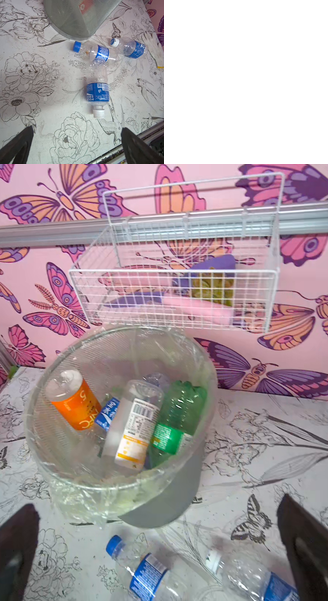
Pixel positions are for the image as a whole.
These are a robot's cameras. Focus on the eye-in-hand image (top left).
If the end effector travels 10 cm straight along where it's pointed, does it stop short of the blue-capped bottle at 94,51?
yes
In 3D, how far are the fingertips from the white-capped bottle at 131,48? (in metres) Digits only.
0.389
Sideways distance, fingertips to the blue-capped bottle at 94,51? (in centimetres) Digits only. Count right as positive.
5.3
